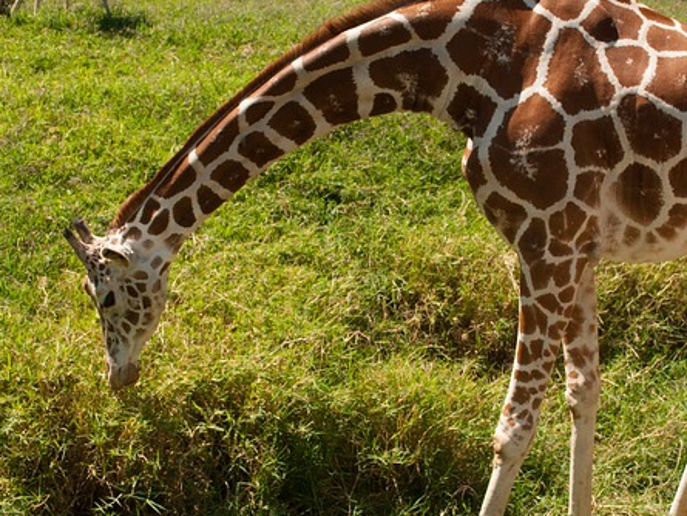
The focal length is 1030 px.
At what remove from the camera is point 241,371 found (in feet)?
17.4

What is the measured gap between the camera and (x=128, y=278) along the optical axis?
4494 millimetres

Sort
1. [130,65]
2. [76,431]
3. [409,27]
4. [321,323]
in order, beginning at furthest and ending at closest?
[130,65]
[321,323]
[76,431]
[409,27]

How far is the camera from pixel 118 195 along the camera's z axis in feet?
24.3

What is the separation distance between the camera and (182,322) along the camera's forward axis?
5846 mm

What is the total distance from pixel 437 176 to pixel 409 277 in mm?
1561

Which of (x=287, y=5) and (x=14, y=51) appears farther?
(x=287, y=5)

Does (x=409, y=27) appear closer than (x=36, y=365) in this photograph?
Yes

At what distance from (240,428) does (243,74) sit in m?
5.22

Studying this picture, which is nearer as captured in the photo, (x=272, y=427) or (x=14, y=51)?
(x=272, y=427)

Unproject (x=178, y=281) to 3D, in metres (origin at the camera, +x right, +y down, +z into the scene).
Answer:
(-0.99, 0.14, 6.25)

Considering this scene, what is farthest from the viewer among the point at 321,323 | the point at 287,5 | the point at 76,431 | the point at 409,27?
the point at 287,5

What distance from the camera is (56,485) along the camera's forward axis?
4.90 metres

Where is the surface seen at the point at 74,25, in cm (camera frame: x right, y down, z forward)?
(-296, -256, 1152)

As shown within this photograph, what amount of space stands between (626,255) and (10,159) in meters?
5.15

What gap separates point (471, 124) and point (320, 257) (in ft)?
8.94

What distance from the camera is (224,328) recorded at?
5.83 metres

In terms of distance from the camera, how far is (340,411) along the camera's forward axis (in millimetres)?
5295

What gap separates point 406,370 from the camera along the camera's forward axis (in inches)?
223

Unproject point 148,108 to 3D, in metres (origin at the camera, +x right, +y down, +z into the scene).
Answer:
(-1.63, -1.25, 8.75)

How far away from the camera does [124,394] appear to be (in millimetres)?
5114

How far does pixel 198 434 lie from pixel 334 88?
191cm

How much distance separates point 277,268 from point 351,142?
6.25 feet
